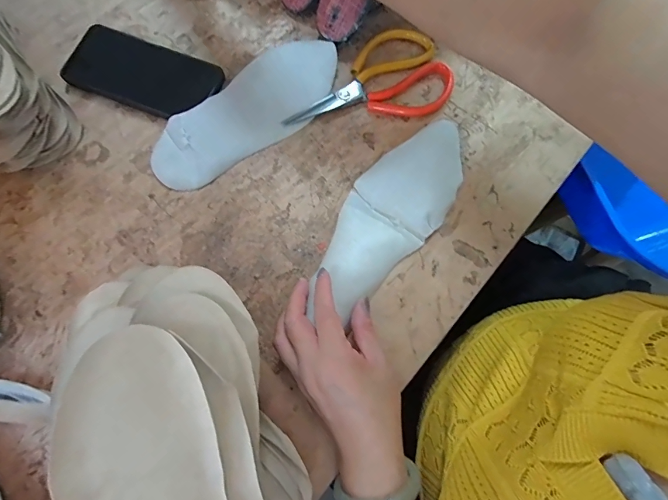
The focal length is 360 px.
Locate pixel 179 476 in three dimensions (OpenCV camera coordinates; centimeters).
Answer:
(-10.0, 14.7, 23.2)

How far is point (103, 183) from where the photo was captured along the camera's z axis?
373mm

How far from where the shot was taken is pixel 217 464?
23.6 centimetres

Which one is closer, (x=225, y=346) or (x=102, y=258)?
(x=225, y=346)

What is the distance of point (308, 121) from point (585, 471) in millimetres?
366

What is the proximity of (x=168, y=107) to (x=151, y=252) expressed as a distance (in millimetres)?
156

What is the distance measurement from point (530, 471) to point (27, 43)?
2.084ft

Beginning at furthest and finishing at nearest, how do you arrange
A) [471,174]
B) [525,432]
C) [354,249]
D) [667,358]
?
[471,174]
[354,249]
[525,432]
[667,358]

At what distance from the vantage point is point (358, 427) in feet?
0.88

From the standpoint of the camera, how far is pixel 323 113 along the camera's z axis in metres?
0.40

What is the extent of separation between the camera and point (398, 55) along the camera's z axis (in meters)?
0.42

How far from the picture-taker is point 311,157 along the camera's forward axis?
38.6 cm

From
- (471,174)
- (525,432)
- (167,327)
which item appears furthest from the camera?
(471,174)

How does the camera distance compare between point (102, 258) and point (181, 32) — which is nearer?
point (102, 258)

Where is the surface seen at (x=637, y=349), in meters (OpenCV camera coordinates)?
(0.171, 0.056, 0.202)

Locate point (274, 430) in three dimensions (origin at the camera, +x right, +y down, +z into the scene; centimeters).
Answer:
(-5.0, 15.2, 30.1)

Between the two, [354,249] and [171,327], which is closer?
[171,327]

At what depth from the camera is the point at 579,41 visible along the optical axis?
23.7cm

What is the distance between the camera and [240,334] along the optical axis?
273 millimetres

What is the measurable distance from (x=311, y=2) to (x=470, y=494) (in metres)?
0.49

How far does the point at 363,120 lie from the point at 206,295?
251 millimetres

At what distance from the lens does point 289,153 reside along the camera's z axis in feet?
1.26

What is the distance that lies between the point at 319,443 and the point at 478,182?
0.983ft
